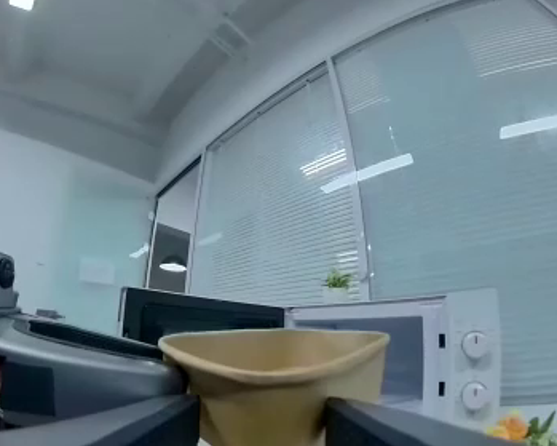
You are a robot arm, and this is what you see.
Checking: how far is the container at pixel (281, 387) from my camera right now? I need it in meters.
0.08

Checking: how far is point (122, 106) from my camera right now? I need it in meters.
2.41

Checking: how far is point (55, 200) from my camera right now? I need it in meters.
1.60

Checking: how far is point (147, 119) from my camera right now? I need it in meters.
2.59

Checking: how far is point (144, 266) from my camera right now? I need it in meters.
2.01

